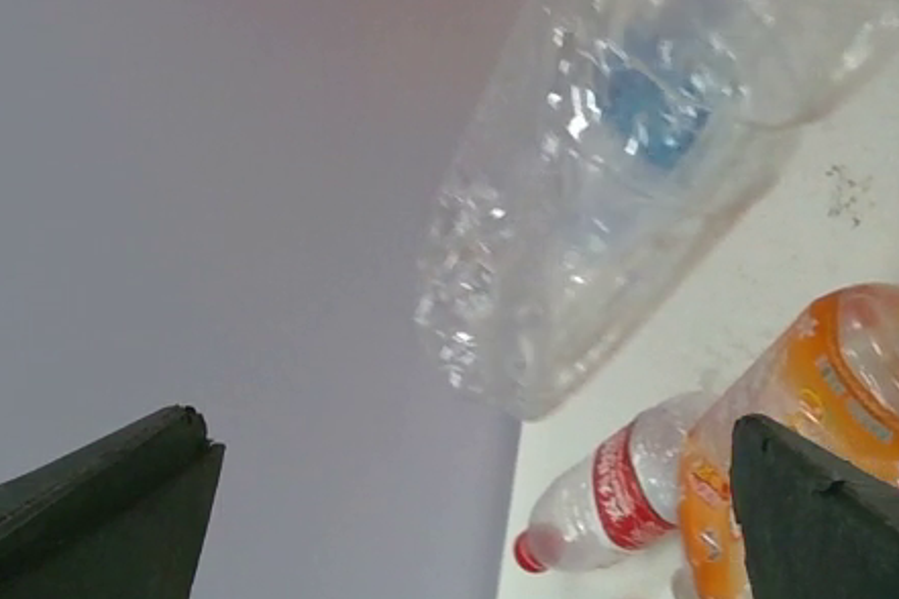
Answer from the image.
To narrow the gripper's gap from the orange bottle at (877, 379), is a move to the left or to the right needed?
right
Would the fingertips undershoot the level of the orange bottle were the gripper moved 1.8 inches forward along its axis? (Y/N)
Y
